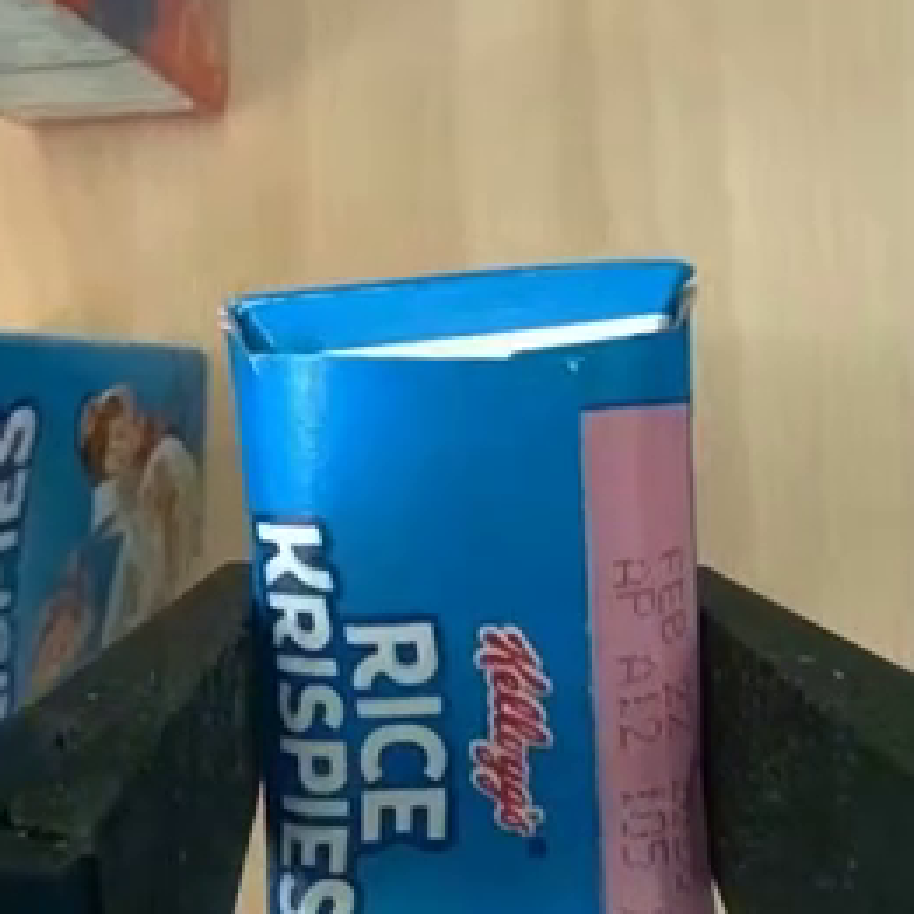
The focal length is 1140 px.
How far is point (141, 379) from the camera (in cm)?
18.8
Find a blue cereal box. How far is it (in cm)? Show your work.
Position in the image: (460, 400)
Endpoints: (264, 663), (694, 645)
Size in the image = √((694 - 264)² + (663 - 645)²) = 430 px
Real size ≈ 3.4 cm
Distance = focal length × real size / size in the image = 1140 × 3.4 / 430 = 9.0 cm
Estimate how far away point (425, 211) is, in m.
0.219
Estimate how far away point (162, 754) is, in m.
0.070
